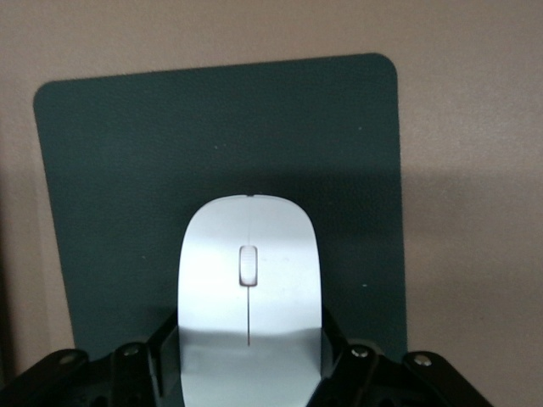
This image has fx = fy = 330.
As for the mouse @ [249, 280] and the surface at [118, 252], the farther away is the surface at [118, 252].
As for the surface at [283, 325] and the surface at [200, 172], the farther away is the surface at [200, 172].
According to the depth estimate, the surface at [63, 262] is 154 millimeters from the camera.
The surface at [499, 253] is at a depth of 162 millimeters.
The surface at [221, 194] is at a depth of 152 millimeters.
